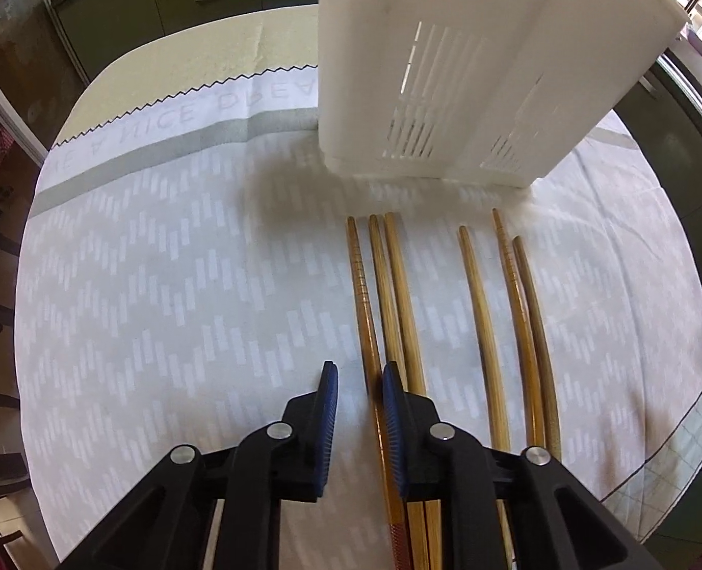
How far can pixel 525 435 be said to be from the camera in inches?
5.07

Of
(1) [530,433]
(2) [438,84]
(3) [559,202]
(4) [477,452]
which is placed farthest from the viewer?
(3) [559,202]

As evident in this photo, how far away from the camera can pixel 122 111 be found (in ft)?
0.578

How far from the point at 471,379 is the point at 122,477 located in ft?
0.610

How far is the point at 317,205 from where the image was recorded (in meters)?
0.157

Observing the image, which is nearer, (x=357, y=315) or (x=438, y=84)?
(x=438, y=84)

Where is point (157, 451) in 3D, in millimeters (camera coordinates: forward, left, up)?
(114, 94, -78)

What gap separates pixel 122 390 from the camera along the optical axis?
120 millimetres

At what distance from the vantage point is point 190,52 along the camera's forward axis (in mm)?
203

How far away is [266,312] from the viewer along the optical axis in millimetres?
139

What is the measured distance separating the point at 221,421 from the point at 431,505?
4.07 inches

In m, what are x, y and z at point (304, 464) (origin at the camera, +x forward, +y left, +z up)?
(0.069, 0.012, -0.045)

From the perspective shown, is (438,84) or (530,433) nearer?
(438,84)

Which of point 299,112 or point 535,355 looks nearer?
point 535,355

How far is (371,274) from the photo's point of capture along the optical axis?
147 mm

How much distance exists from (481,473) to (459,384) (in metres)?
0.080

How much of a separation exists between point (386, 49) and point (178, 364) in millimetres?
155

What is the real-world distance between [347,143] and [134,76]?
0.250m

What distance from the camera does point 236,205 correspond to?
0.505 feet

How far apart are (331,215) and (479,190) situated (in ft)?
0.293

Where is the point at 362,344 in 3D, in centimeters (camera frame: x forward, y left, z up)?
(13.8, -0.5, -2.6)

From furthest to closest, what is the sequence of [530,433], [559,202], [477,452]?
[559,202], [530,433], [477,452]

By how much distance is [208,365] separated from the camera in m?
0.129
